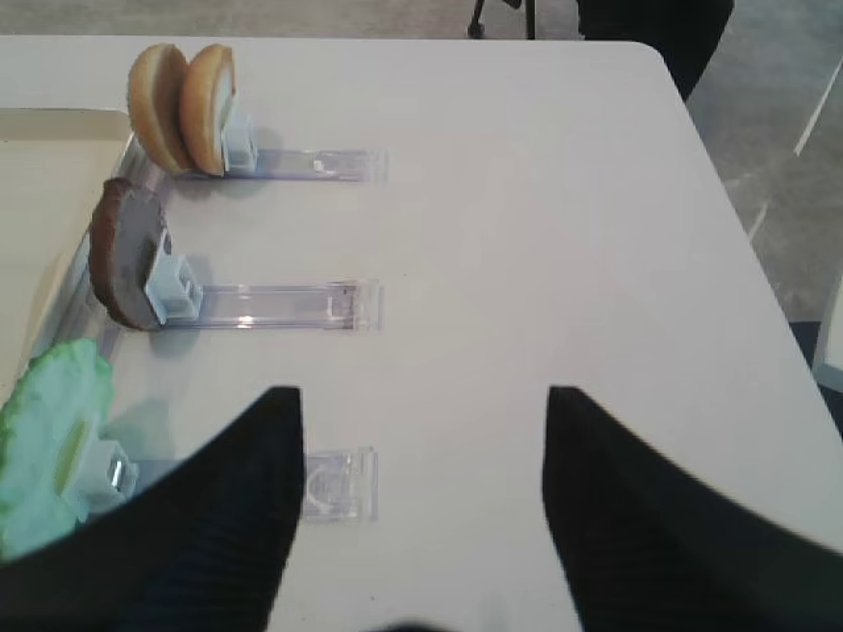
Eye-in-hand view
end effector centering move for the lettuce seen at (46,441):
Left 16 cm; down 10 cm
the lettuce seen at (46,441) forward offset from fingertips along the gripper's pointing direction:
14 cm
